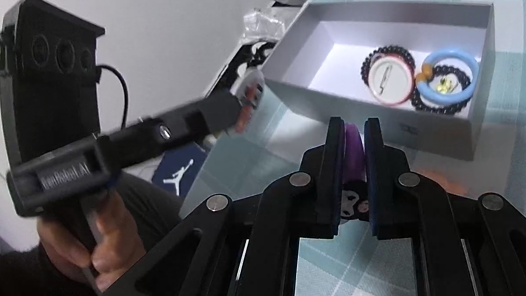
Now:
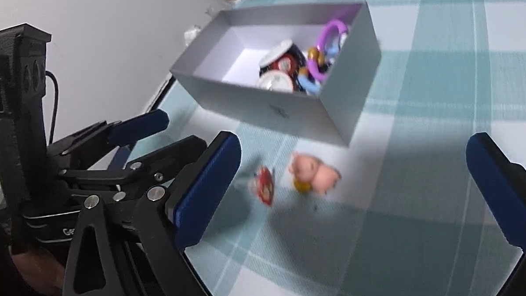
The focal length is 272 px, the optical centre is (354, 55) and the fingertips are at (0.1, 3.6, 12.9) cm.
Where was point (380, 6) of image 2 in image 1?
[482, 0]
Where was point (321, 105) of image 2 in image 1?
[467, 129]
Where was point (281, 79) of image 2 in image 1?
[392, 84]
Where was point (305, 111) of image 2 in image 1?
[441, 130]
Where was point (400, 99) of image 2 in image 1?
[520, 108]
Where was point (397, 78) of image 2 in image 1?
[514, 84]
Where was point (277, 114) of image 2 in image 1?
[404, 130]
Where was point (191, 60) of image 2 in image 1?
[282, 61]
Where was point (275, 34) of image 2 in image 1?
[372, 31]
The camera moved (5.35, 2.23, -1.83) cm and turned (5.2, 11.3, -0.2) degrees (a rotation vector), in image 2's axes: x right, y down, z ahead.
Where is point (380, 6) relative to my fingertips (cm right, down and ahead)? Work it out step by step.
Same point in image 1: (482, 0)
Lens distortion: too large to triangulate
Depth ≈ 31.2 cm
Right of the camera = (x - centre x) · depth / focal length = (380 - 354) · 31.2 / 272 = 3.0 cm
Down from the camera = (y - centre y) · depth / focal length = (6 - 55) · 31.2 / 272 = -5.6 cm
Offset = (right, down, depth) - fingertips = (3.0, -5.6, 31.2) - (0.1, 3.6, 12.9) = (2.9, -9.2, 18.3) cm
Is that point where the fingertips would close? no
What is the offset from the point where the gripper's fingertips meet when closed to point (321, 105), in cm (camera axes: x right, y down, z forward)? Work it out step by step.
Same point in image 1: (467, 129)
Lens distortion: too large to triangulate
Depth ≈ 15.8 cm
Right of the camera = (x - centre x) · depth / focal length = (321 - 354) · 15.8 / 272 = -1.9 cm
Down from the camera = (y - centre y) · depth / focal length = (105 - 55) · 15.8 / 272 = 2.9 cm
Offset = (right, down, depth) - fingertips = (-1.9, 2.9, 15.8) - (0.1, 3.6, 12.9) = (-2.0, -0.7, 2.9) cm
Is that point where the fingertips would close? no
